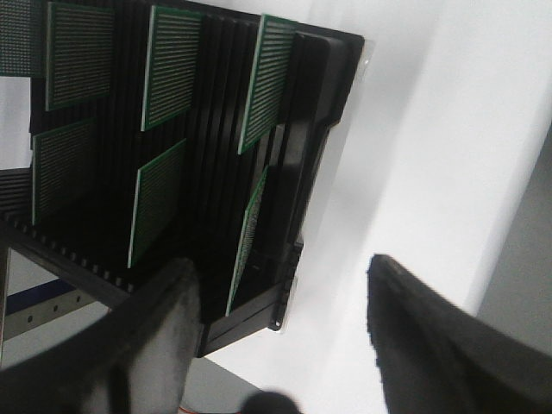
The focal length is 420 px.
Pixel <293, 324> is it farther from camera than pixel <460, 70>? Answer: yes
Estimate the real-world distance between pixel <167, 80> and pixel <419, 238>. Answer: 0.175m
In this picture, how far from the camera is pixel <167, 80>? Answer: 0.236m
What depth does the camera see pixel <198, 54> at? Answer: 0.276m
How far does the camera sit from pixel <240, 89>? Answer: 0.267m
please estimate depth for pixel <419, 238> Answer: 0.259m
